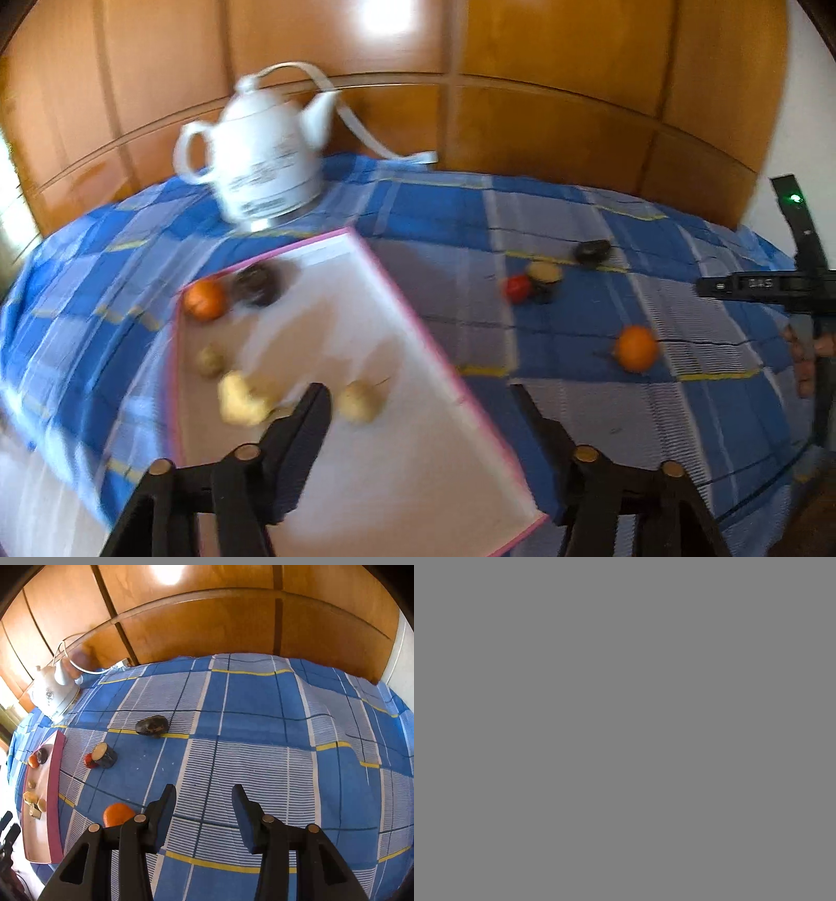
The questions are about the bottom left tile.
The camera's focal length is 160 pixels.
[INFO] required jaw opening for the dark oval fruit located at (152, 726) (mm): 29
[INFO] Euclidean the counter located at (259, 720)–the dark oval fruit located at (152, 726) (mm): 149
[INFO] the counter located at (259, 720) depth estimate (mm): 217
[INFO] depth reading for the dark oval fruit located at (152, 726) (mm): 206
